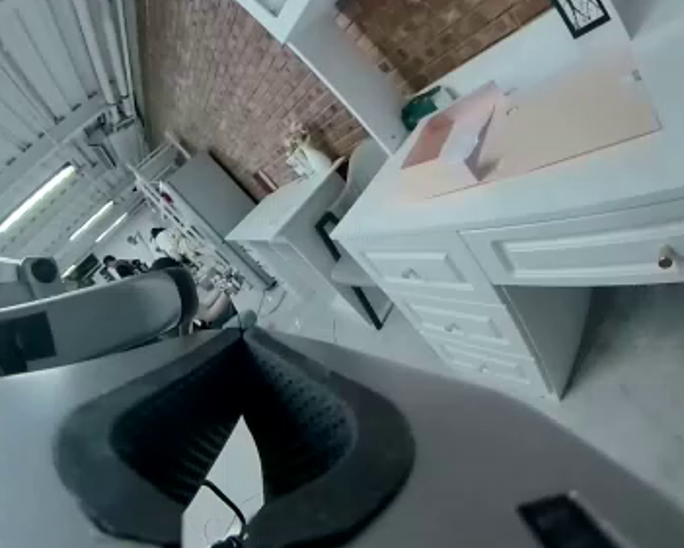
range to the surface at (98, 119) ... 2.48 metres
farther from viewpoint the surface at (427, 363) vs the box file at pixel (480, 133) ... the surface at (427, 363)
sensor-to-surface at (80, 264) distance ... 3.47 metres
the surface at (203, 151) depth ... 2.62 metres
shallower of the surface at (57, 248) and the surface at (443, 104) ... the surface at (443, 104)
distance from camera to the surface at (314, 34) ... 0.76 metres
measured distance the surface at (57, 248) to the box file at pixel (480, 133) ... 5.27 metres
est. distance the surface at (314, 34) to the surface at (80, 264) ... 4.83 metres
